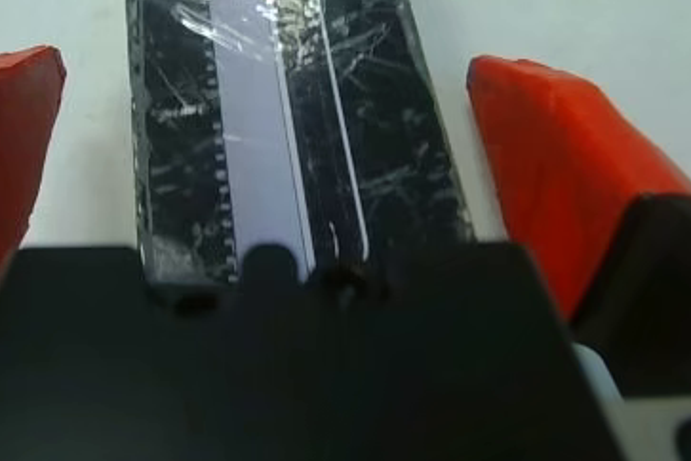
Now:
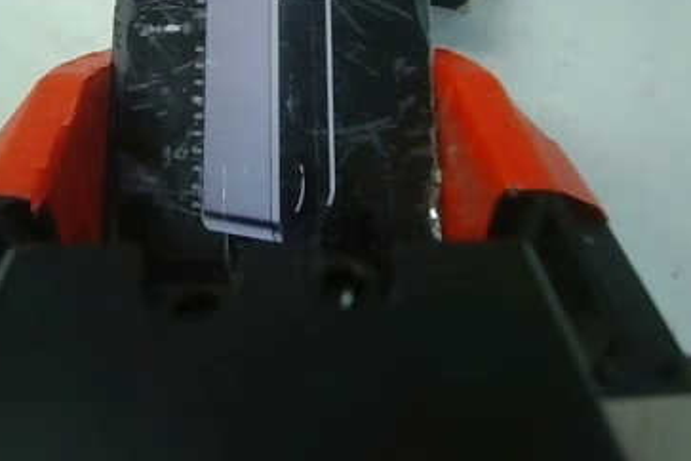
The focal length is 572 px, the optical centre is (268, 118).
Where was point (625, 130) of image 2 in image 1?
out of view
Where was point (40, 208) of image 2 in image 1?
on the gripper
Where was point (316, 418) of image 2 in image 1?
on the gripper
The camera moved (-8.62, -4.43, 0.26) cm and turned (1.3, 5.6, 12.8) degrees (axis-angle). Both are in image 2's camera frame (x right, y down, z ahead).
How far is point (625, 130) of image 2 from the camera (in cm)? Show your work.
Same point in image 1: out of view, so can't triangulate
Depth by eye ≈ 14.6 cm
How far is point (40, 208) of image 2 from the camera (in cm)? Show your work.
Same point in image 1: it moves with the camera, so can't triangulate
Depth by eye ≈ 8.0 cm
